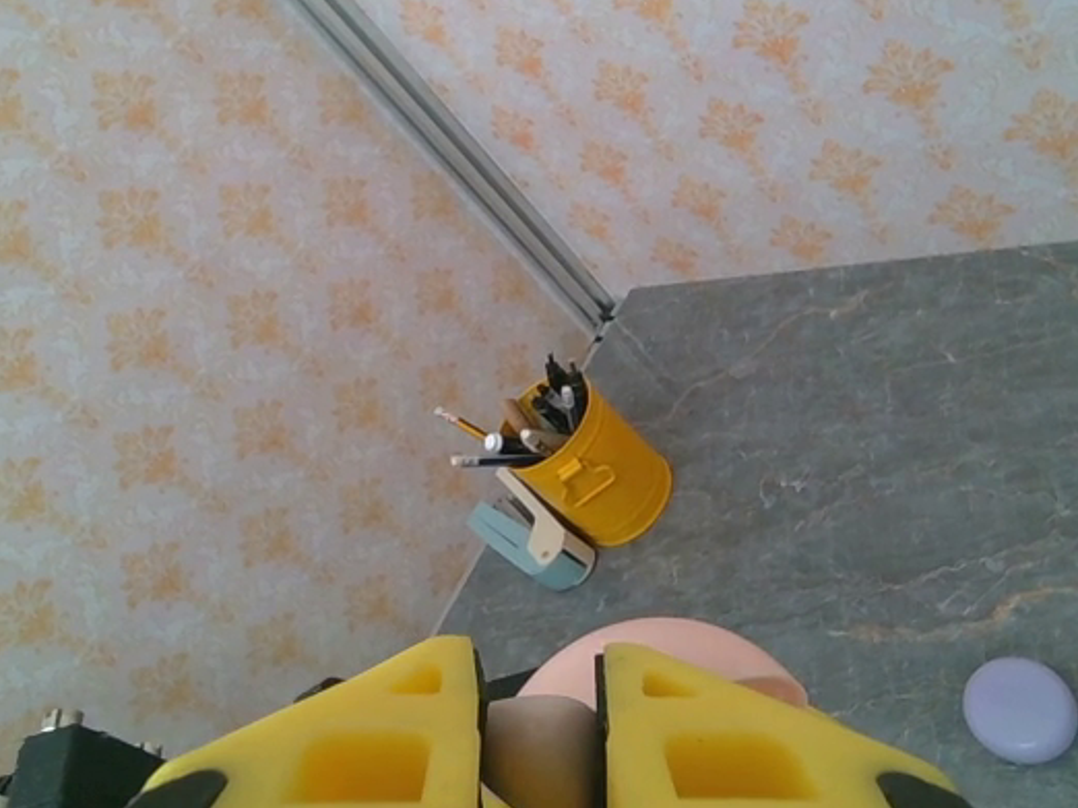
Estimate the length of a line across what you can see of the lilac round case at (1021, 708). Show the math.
Actual size ~ 4.9 cm
Edges: (1021, 658), (1021, 763)
Size in the image = 763 - 658 = 105 px
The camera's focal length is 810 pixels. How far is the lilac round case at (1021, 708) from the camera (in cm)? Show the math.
Distance from the camera = focal length * actual size / size in the image = 810 * 4.9 / 105 = 37.8 cm
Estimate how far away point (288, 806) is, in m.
0.060
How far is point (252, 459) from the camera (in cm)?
70.0
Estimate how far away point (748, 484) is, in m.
0.607
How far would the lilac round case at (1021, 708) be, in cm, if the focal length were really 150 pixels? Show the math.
Distance from the camera = focal length * actual size / size in the image = 150 * 4.9 / 105 = 7.0 cm
